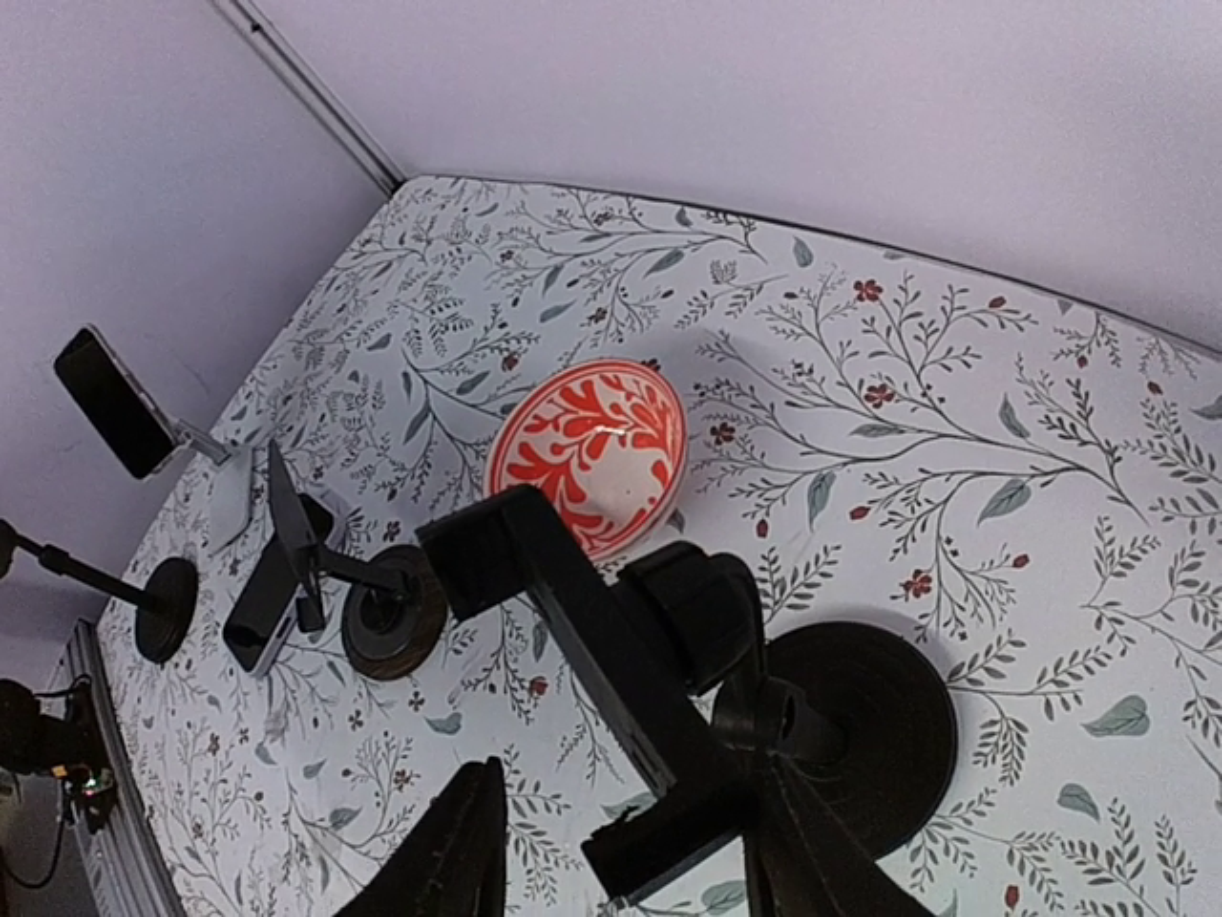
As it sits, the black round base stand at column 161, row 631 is 17 millimeters tall.
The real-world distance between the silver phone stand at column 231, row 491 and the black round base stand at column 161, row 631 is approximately 159 millimeters.
